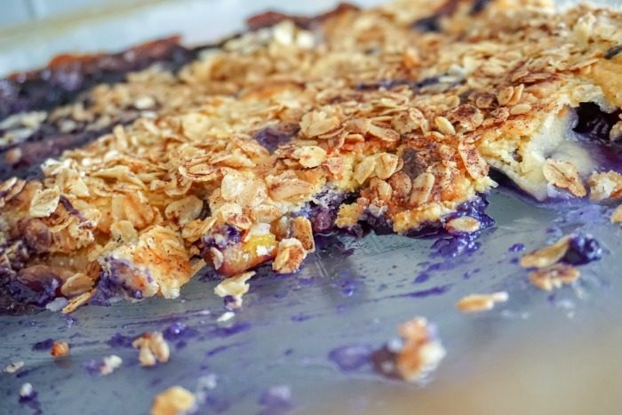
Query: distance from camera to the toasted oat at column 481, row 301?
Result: It's 20.4 centimetres away.
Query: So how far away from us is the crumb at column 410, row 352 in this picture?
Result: 19.6 centimetres or so.
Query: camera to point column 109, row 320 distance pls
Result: 22.2 centimetres.
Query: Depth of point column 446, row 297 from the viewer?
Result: The camera is 20.8 centimetres from point column 446, row 297.
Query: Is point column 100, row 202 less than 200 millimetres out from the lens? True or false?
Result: False
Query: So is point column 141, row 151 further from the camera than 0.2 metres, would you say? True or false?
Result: True
